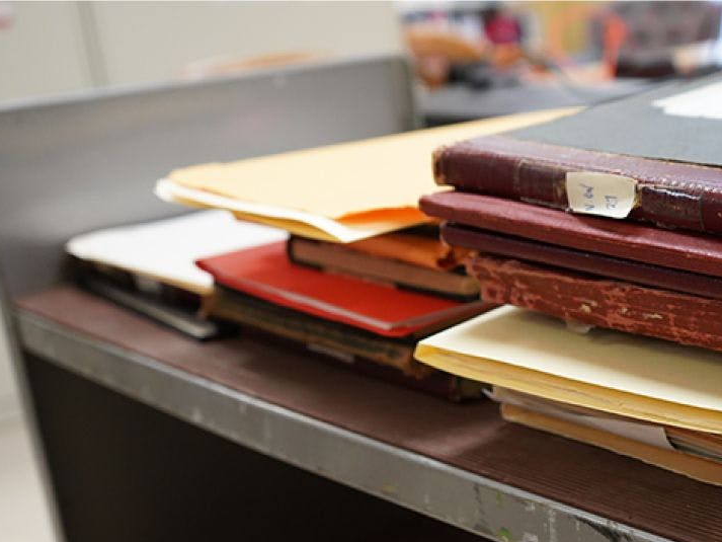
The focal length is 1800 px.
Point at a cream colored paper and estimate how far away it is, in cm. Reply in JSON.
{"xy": [642, 376], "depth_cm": 96.1}
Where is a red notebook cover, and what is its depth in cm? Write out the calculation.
Position in the image: (333, 293)
Edges: (199, 261), (481, 310)
Span in pixels = sqrt((481 - 199)^2 + (310 - 261)^2) = 286 px
Physical span ≈ 19.1 cm
Depth = focal length * physical span / span in pixels = 1800 * 19.1 / 286 = 120.2 cm
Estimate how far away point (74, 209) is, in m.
1.50
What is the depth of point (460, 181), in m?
1.04
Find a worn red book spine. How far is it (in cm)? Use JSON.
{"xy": [643, 242], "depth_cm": 93.4}
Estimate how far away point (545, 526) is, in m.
0.98
